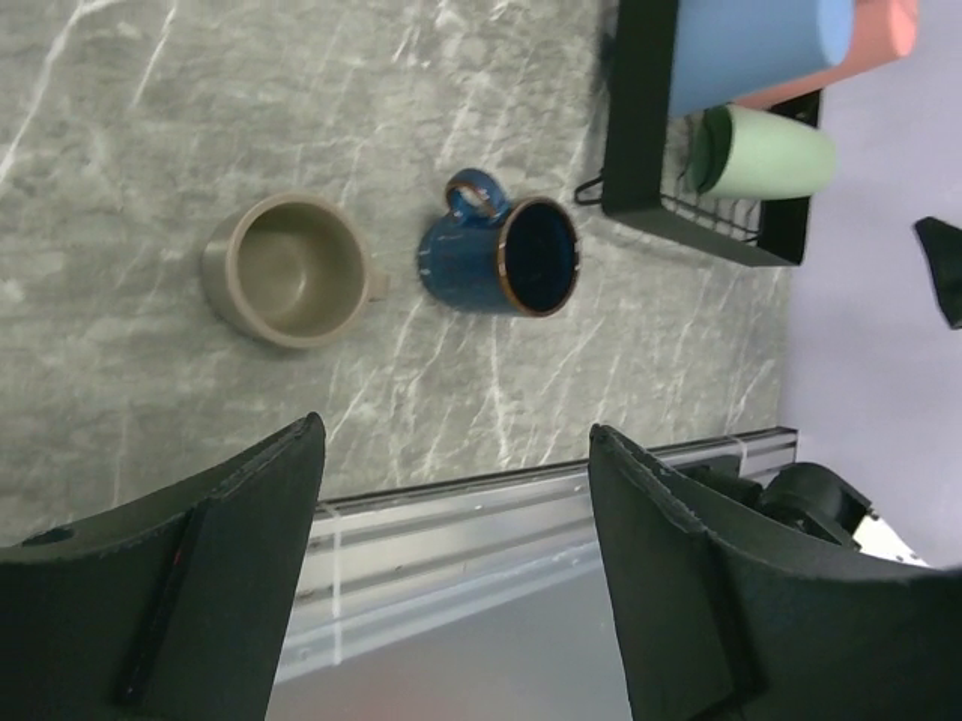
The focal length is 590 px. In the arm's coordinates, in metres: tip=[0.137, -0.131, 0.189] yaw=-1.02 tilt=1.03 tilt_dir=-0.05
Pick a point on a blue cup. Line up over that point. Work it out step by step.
Blue cup: pixel (740, 48)
Spot straight below the gripper: (206, 372)
Offset right in the image ≈ 0.296 m
Offset up in the image ≈ 0.202 m
Image right, in the arm's axes = (cos(yaw), sin(yaw)) = (cos(-1.02), sin(-1.02)) = (0.523, -0.852)
Image up, in the arm's axes = (-sin(yaw), cos(yaw)) = (0.852, 0.523)
Move = offset right · image right + offset up · image up = 0.296 · (0.523, -0.852) + 0.202 · (0.852, 0.523) = (0.327, -0.147) m
Target = tip + move = (0.137, -0.131) + (0.327, -0.147) = (0.464, -0.278) m
Distance to move = √(0.327² + (-0.147)²) = 0.359 m
Already lined up (within 0.02 m)? 0.359 ≥ 0.02, so no
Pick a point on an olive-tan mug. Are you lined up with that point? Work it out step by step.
Olive-tan mug: pixel (289, 277)
Spot straight below the gripper: (206, 372)
Offset right in the image ≈ 0.038 m
Offset up in the image ≈ 0.046 m
Image right, in the arm's axes = (cos(yaw), sin(yaw)) = (cos(-1.02), sin(-1.02)) = (0.523, -0.852)
Image up, in the arm's axes = (-sin(yaw), cos(yaw)) = (0.852, 0.523)
Move = offset right · image right + offset up · image up = 0.038 · (0.523, -0.852) + 0.046 · (0.852, 0.523) = (0.059, -0.008) m
Target = tip + move = (0.137, -0.131) + (0.059, -0.008) = (0.196, -0.139) m
Distance to move = √(0.059² + (-0.008)²) = 0.060 m
Lined up (within 0.02 m)? 0.060 ≥ 0.02, so no
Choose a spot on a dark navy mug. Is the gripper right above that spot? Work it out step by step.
Dark navy mug: pixel (499, 256)
Spot straight below the gripper: (206, 372)
Offset right in the image ≈ 0.114 m
Offset up in the image ≈ 0.058 m
Image right, in the arm's axes = (cos(yaw), sin(yaw)) = (cos(-1.02), sin(-1.02)) = (0.523, -0.852)
Image up, in the arm's axes = (-sin(yaw), cos(yaw)) = (0.852, 0.523)
Move = offset right · image right + offset up · image up = 0.114 · (0.523, -0.852) + 0.058 · (0.852, 0.523) = (0.109, -0.067) m
Target = tip + move = (0.137, -0.131) + (0.109, -0.067) = (0.246, -0.198) m
Distance to move = √(0.109² + (-0.067)²) = 0.128 m
Lined up (within 0.02 m)? 0.128 ≥ 0.02, so no
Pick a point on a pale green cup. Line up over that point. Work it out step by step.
Pale green cup: pixel (749, 153)
Spot straight below the gripper: (206, 372)
Offset right in the image ≈ 0.400 m
Offset up in the image ≈ 0.160 m
Image right, in the arm's axes = (cos(yaw), sin(yaw)) = (cos(-1.02), sin(-1.02)) = (0.523, -0.852)
Image up, in the arm's axes = (-sin(yaw), cos(yaw)) = (0.852, 0.523)
Move = offset right · image right + offset up · image up = 0.400 · (0.523, -0.852) + 0.160 · (0.852, 0.523) = (0.346, -0.257) m
Target = tip + move = (0.137, -0.131) + (0.346, -0.257) = (0.483, -0.388) m
Distance to move = √(0.346² + (-0.257)²) = 0.431 m
Already lined up (within 0.02 m)? 0.431 ≥ 0.02, so no
